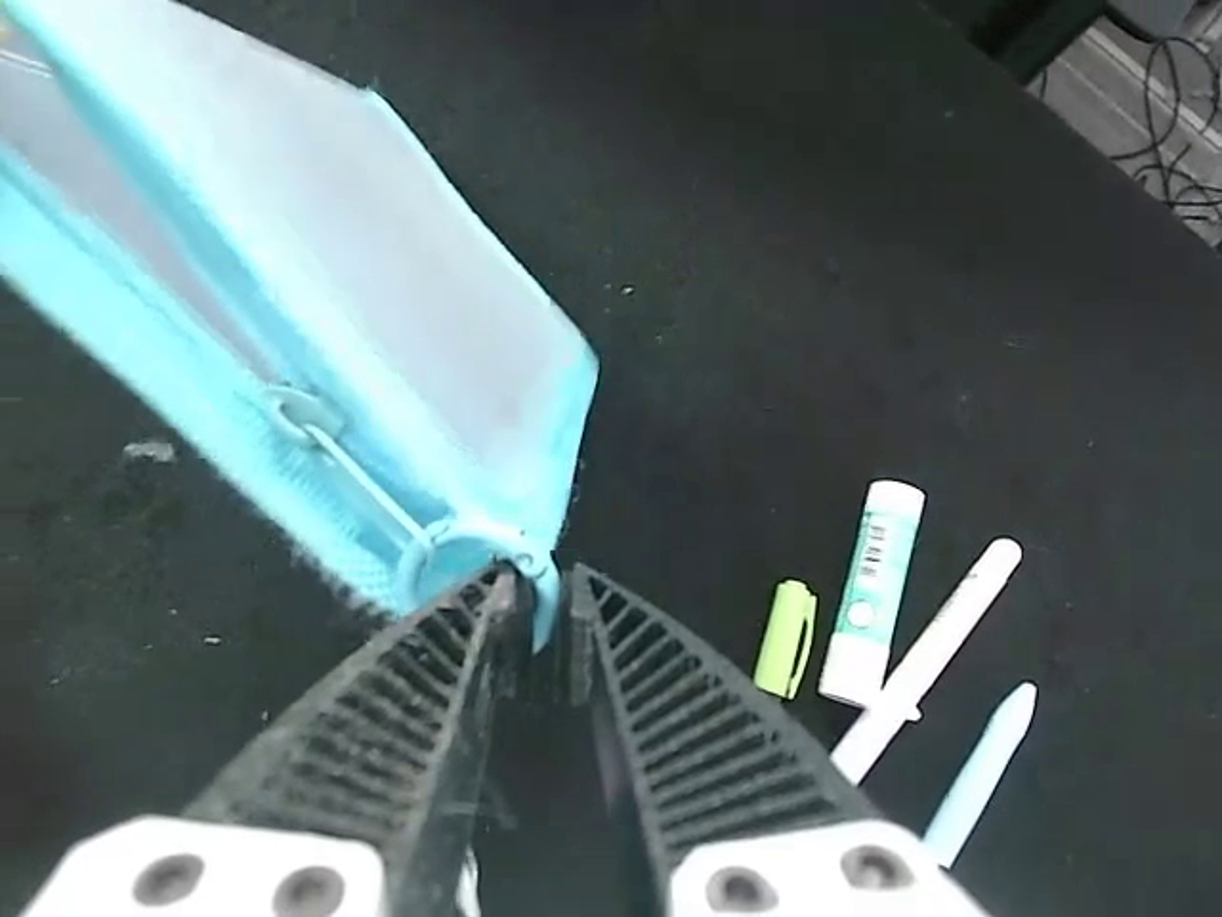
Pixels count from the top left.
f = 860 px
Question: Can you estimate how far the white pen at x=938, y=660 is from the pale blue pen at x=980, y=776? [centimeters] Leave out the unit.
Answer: 4.3

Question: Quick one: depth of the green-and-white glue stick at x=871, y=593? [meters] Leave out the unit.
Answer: 0.313

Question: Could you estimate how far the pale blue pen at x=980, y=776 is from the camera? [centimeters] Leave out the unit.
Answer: 30.9

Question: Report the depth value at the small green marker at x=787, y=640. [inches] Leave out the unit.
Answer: 12.1

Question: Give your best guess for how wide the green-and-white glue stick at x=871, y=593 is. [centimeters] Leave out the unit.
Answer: 2.0

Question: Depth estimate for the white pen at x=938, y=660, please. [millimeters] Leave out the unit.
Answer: 314

